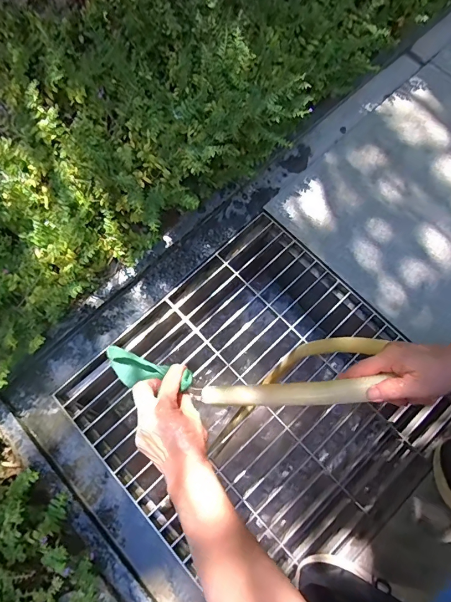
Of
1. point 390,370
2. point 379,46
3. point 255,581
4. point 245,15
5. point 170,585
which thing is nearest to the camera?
point 255,581

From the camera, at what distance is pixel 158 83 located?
75.3cm

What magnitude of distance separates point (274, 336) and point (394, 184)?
458 mm

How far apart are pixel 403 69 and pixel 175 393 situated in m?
1.028

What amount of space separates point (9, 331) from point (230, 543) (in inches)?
21.65

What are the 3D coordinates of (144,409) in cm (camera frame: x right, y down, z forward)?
(-9.5, 12.7, 44.0)

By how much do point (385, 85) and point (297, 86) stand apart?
404 millimetres

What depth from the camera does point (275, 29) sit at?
0.756 meters

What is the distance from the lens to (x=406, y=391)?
386mm

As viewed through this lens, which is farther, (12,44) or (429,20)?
(429,20)

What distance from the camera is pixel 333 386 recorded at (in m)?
0.429

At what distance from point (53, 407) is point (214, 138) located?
0.603 meters

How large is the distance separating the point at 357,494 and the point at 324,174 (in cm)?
66.7

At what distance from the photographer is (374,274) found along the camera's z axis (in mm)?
792

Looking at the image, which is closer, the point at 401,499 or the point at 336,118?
the point at 401,499

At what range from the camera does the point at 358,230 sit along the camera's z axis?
0.819m

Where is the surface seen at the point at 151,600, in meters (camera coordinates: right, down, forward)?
(-0.126, 0.508, 0.637)

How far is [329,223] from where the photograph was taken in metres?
0.826

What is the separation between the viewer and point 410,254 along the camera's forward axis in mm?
797

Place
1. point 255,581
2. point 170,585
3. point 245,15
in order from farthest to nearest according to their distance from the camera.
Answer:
1. point 245,15
2. point 170,585
3. point 255,581

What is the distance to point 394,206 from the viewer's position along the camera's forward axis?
0.831 metres

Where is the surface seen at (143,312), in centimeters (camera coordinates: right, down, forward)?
(-17.5, 2.4, 79.8)

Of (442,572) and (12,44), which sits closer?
(442,572)
